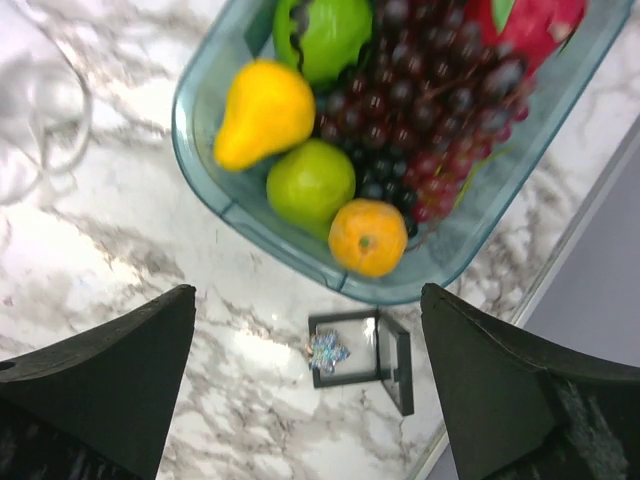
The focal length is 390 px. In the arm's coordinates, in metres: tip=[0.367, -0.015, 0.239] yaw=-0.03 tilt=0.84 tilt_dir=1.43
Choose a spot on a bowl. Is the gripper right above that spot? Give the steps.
Bowl: at (238, 37)
Where the gripper would land: (291, 261)
Offset right in the picture ~ -0.037 m
Offset up in the picture ~ 0.164 m
Picture right, in the arm's axes = (cos(yaw), sin(yaw)) = (cos(-0.03), sin(-0.03)) = (1.000, -0.030)
Picture up, in the arm's axes = (-sin(yaw), cos(yaw)) = (0.030, 1.000)
Move = offset right * picture right + offset up * picture up = -0.037 * (1.000, -0.030) + 0.164 * (0.030, 1.000) = (-0.032, 0.165) m
Goal = tip + move = (0.367, -0.015) + (-0.032, 0.165) = (0.335, 0.150) m
Distance to move = sqrt((-0.032)**2 + 0.165**2) = 0.168 m
Lined up (within 0.02 m)? 0.168 >= 0.02, so no
